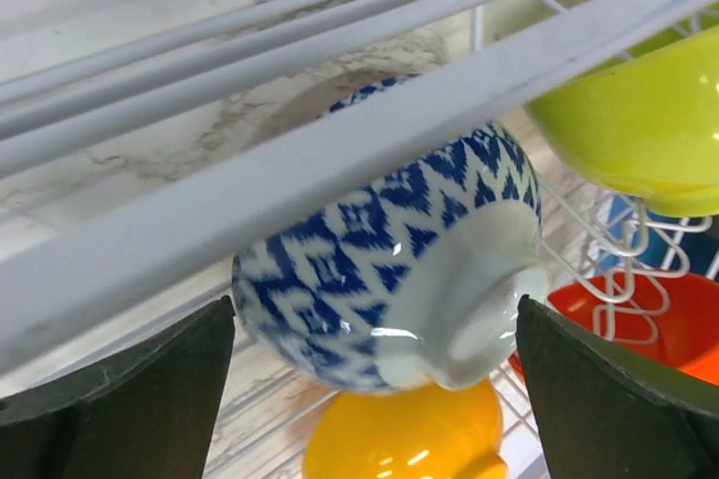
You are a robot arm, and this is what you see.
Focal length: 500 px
The blue-white patterned bowl at (388, 292) doesn't move. Which way, right or left, does the lime-green bowl at (682, 127) need to travel in the image to reach it?
A: left
B: right
A
Which way does the lime-green bowl at (682, 127) have to go in the picture to reach the blue-white patterned bowl at (388, 292)? Up or down?
A: down
B: up
A
Would the gripper fingertips overshoot the lime-green bowl at (682, 127) given a forward move of 2.9 inches?
A: No
B: Yes
B
